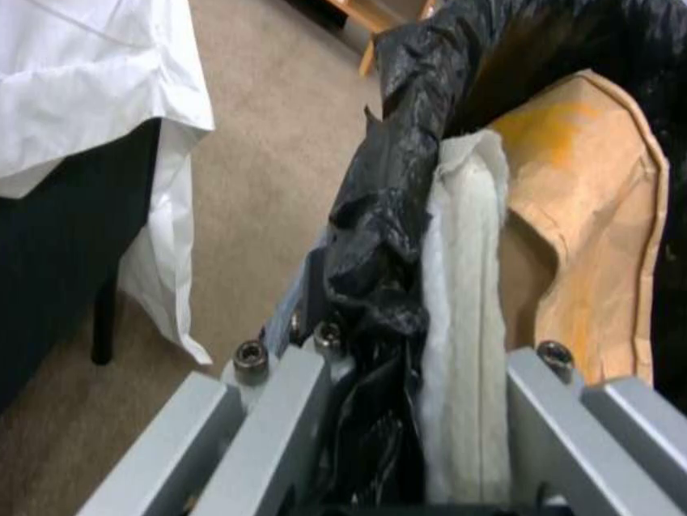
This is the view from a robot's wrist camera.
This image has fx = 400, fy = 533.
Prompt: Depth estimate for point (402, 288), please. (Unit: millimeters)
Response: 99 mm

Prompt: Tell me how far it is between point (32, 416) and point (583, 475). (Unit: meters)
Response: 0.606 m

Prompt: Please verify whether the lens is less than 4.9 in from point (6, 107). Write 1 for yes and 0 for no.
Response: 0

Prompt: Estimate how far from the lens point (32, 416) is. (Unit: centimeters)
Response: 48.0 cm

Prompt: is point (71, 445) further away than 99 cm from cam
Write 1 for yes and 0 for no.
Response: 0

